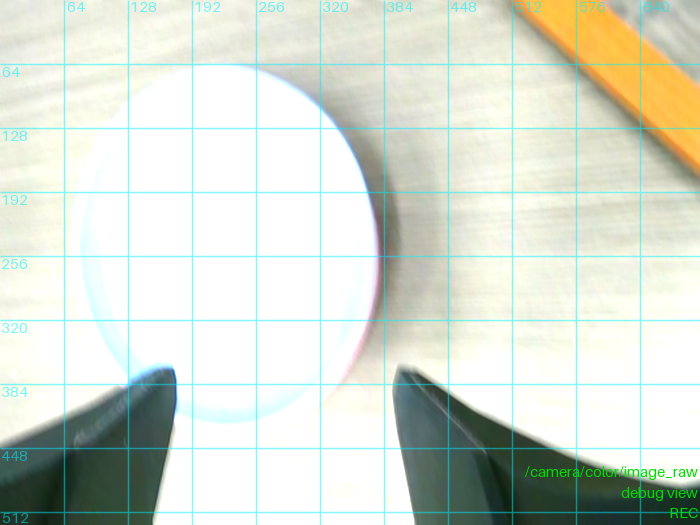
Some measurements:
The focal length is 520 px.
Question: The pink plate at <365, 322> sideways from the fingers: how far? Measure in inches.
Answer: Right: 1.5 inches.

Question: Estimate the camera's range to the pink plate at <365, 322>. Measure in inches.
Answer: 10.1 inches.

